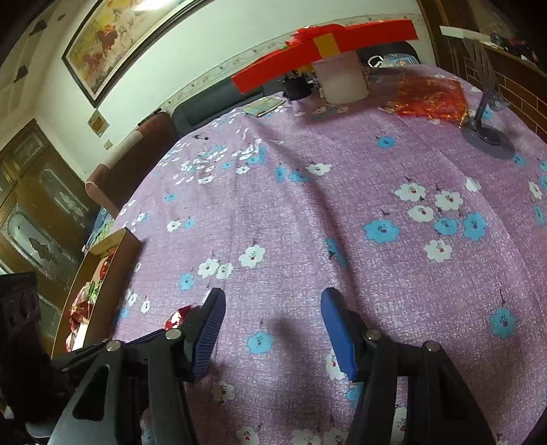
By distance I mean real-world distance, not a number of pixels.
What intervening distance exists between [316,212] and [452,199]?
119mm

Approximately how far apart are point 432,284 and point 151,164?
174.7cm

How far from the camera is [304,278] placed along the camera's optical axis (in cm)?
14.8

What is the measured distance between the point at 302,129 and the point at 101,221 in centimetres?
271.8

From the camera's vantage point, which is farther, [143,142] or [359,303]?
[143,142]

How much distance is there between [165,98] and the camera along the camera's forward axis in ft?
4.962

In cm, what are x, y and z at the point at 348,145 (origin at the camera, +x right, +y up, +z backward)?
(8.7, 9.2, -23.0)

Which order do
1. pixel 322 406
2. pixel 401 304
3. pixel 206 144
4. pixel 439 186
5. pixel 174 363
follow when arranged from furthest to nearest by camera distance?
pixel 206 144 > pixel 439 186 > pixel 401 304 > pixel 322 406 > pixel 174 363

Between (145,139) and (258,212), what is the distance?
1.646m

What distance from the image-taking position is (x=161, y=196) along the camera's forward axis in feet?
1.287

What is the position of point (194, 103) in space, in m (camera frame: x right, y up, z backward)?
(-0.594, 0.917, -1.382)

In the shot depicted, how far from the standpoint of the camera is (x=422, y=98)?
216 mm

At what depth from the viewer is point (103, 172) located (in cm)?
105.0

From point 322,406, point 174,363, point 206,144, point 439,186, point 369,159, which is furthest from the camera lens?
point 206,144

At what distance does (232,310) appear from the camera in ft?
0.513

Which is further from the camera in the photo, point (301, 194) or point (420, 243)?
point (301, 194)

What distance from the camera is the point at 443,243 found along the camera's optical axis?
0.114 metres

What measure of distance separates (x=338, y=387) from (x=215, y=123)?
673 millimetres

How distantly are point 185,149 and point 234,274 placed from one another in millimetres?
514

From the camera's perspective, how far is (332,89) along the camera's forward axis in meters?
0.309

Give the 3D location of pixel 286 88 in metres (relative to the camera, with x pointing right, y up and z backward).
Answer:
(0.029, 0.313, -0.429)

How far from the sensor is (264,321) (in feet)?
0.458

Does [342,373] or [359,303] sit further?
[359,303]
